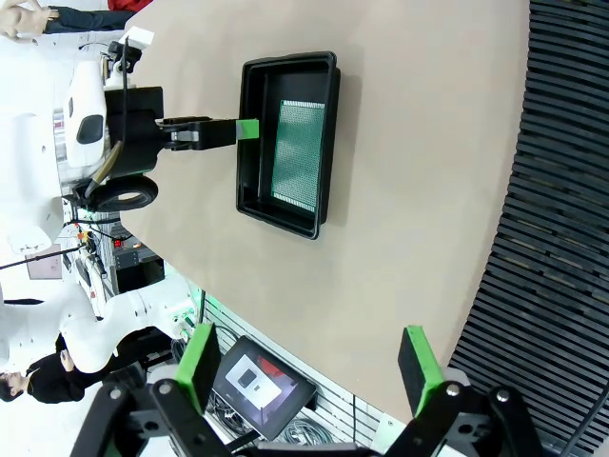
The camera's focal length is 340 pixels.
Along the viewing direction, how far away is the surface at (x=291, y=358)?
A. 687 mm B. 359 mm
A

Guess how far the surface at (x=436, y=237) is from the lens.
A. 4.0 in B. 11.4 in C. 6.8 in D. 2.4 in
B

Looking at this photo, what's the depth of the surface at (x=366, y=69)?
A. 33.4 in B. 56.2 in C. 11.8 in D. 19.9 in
C

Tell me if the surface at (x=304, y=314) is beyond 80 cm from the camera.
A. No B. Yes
A

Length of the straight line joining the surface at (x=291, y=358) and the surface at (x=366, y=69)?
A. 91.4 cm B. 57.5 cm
B

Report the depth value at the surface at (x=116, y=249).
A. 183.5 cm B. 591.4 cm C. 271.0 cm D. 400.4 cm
A

